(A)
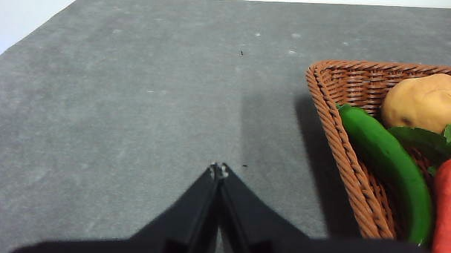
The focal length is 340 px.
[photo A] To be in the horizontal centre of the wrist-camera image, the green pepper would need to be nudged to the left.
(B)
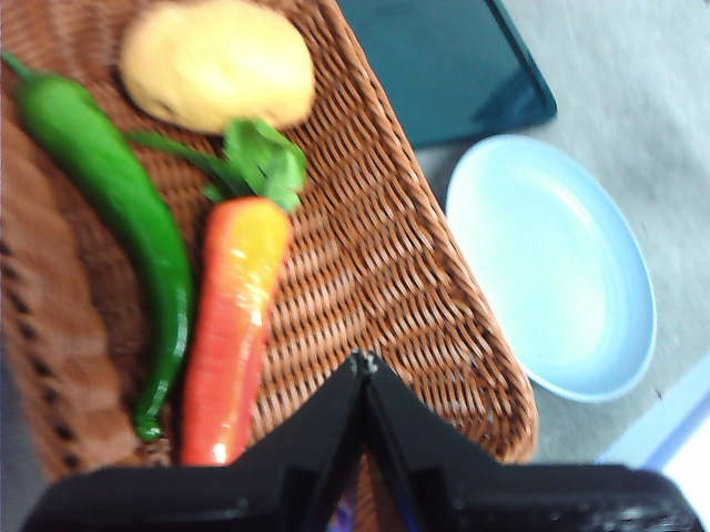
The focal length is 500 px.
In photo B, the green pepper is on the left.
